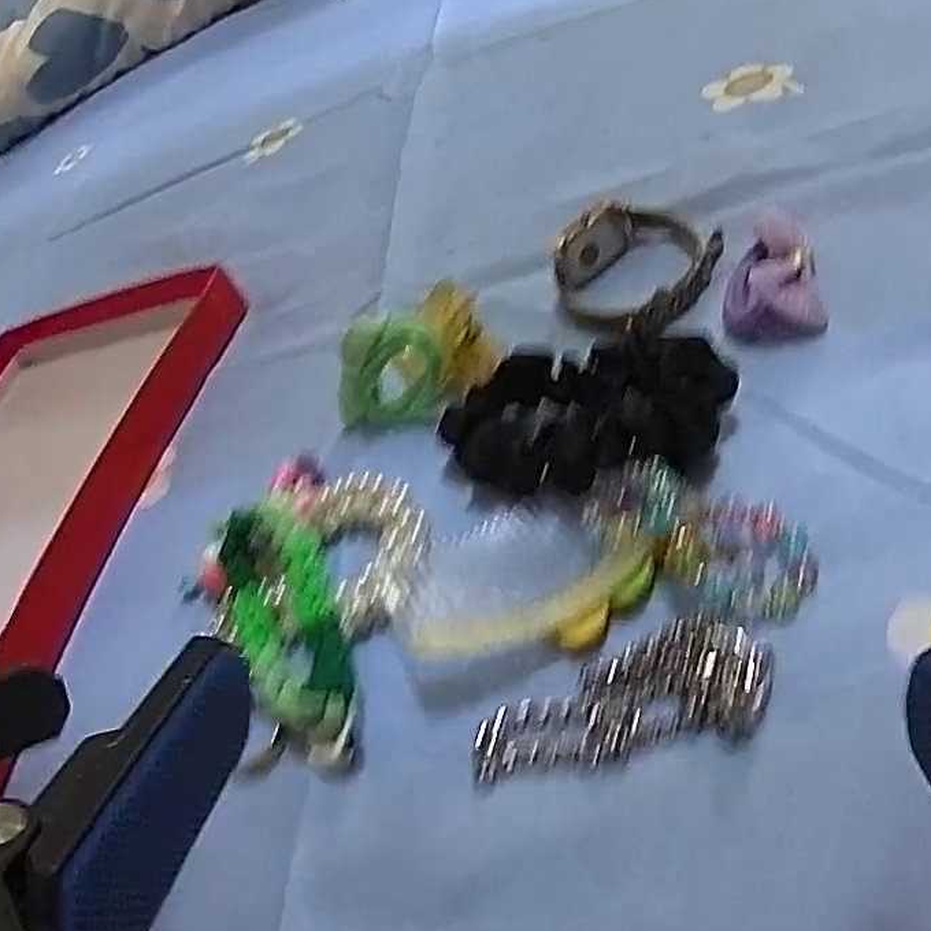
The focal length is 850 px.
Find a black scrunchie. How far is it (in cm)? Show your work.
Location: (544, 423)
Edges: (442, 438), (733, 394)
Span in pixels = √((733 - 442)² + (438 - 394)²) = 294 px
Physical span ≈ 9.2 cm
Depth = focal length × physical span / span in pixels = 850 × 9.2 / 294 = 26.6 cm
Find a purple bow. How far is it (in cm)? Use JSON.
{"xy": [772, 300], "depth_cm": 26.4}
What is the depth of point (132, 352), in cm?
41.5
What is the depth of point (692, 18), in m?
0.458
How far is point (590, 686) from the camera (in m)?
0.206
